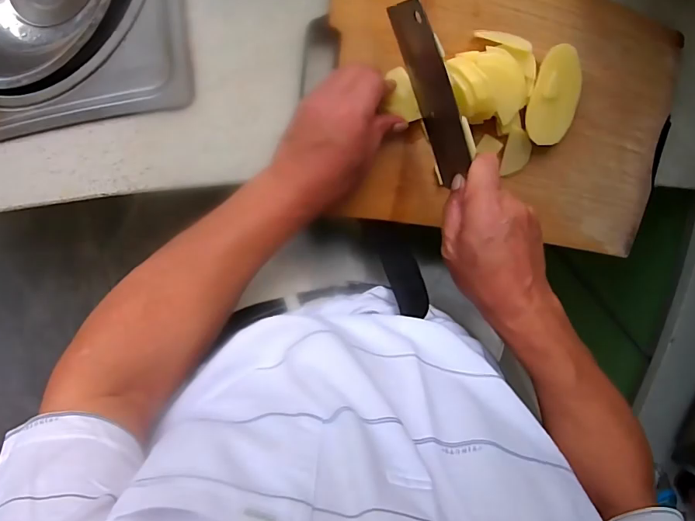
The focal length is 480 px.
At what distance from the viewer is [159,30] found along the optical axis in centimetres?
40.9

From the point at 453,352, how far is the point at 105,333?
24.5 cm

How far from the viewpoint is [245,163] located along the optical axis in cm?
48.5

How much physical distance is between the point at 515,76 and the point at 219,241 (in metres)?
0.30

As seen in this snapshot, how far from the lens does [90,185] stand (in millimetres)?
473

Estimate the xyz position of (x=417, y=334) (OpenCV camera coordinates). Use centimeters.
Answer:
(5.1, 5.3, 34.0)

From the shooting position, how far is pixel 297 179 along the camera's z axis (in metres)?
0.37

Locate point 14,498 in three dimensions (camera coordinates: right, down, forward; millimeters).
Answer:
(-170, 121, 179)

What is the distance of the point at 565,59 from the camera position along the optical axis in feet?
1.29

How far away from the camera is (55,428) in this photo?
0.23 m

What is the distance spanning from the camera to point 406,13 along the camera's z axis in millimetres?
337

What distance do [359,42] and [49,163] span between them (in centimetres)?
35.8

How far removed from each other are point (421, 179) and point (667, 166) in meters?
0.31

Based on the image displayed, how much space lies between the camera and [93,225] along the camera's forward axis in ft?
4.14

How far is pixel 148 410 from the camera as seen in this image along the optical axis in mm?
308

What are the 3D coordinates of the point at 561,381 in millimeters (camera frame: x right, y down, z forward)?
(169, 90, 338)

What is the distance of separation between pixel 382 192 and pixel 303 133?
127 millimetres

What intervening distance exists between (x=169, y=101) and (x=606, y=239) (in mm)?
510
